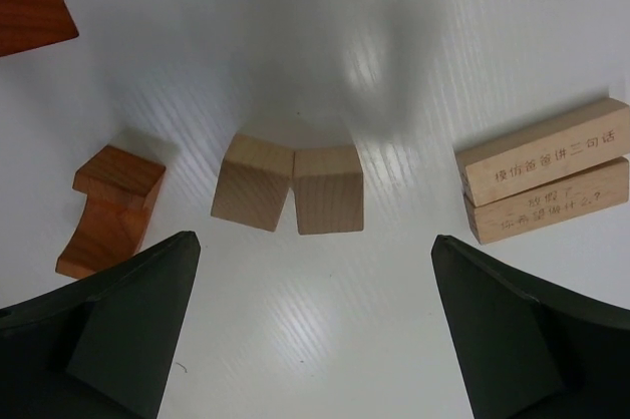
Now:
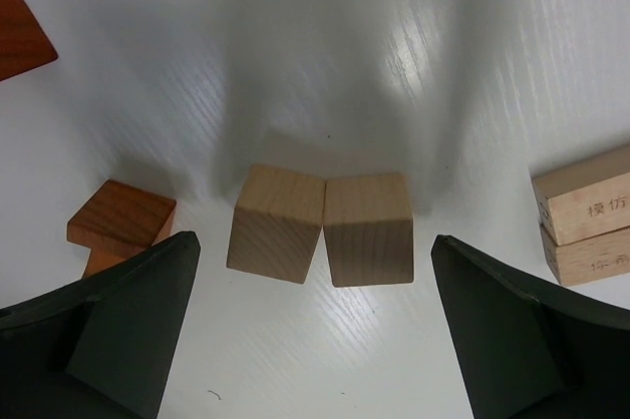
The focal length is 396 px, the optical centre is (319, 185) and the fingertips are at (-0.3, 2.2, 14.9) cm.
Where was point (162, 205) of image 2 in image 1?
[154, 168]
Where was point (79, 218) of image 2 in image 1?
[86, 169]
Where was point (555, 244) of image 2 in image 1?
[473, 206]
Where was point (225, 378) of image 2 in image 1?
[192, 347]
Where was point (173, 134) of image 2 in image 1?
[169, 108]
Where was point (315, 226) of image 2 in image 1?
[287, 178]
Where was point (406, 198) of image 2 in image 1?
[358, 160]
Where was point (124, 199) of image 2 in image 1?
[122, 161]
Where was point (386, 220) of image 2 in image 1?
[343, 173]
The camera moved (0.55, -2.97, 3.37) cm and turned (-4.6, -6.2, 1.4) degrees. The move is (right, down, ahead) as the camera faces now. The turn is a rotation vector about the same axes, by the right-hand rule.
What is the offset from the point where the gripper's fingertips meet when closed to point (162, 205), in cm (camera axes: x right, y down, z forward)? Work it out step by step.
Same point in image 1: (154, 168)
Lens distortion: small
With the camera's turn undone = (154, 168) rotated by (4.6, 6.2, -1.4) degrees = (201, 141)
Disparity in y = 141 − 205 = -64 px
Pixels from centre = 141 − 185 = -44 px
Depth = (focal length × move down − pixels from centre × move ahead) / disparity = (396 × (-2.97) − (-44) × 3.37) / (-64) = (-1176.12 − (-148.28)) / (-64) = -1027.84 / (-64) = 16.1 cm
Right of the camera = (x − centre x) × depth / focal length = (162 − 319) × 16.1 / 396 = -6.4 cm
Down from the camera = (y − centre y) × depth / focal length = (205 − 185) × 16.1 / 396 = 0.8 cm
From the fingertips = (right, down, depth) − fingertips = (-6.4, 0.8, 16.1) − (-0.3, 2.2, 14.9) = (-6.1, -1.4, 1.2) cm
Would the fingertips close on that exact spot? no
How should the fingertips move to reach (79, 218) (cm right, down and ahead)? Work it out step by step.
Same point in image 1: (86, 169)
Lens distortion: small
With the camera's turn undone = (86, 169) rotated by (4.6, 6.2, -1.4) degrees = (139, 144)
Disparity in y = 144 − 218 = -74 px
Pixels from centre = 144 − 185 = -41 px
Depth = (focal length × move down − pixels from centre × move ahead) / disparity = (396 × (-2.97) − (-41) × 3.37) / (-74) = (-1176.12 − (-138.17)) / (-74) = -1037.95 / (-74) = 14.0 cm
Right of the camera = (x − centre x) × depth / focal length = (79 − 319) × 14.0 / 396 = -8.5 cm
Down from the camera = (y − centre y) × depth / focal length = (218 − 185) × 14.0 / 396 = 1.2 cm
From the fingertips = (right, down, depth) − fingertips = (-8.5, 1.2, 14.0) − (-0.3, 2.2, 14.9) = (-8.2, -1.0, -0.9) cm
Would the fingertips close on that exact spot? no
